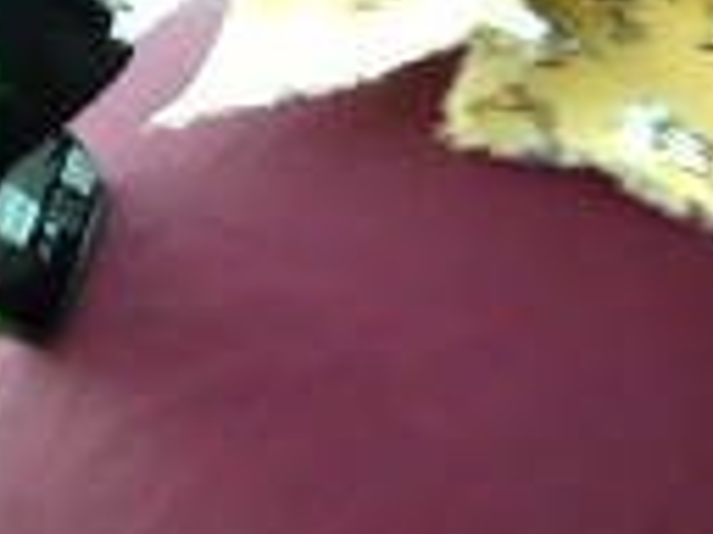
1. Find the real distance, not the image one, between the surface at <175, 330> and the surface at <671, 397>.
about 18.4 centimeters
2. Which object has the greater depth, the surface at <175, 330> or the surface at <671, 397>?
the surface at <175, 330>
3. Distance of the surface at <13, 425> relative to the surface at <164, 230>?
about 13.5 centimeters
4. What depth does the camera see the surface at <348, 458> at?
about 12.8 centimeters
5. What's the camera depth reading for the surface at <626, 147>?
about 16.2 centimeters
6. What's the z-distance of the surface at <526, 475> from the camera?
about 11.2 centimeters
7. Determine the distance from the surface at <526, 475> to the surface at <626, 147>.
about 13.5 centimeters
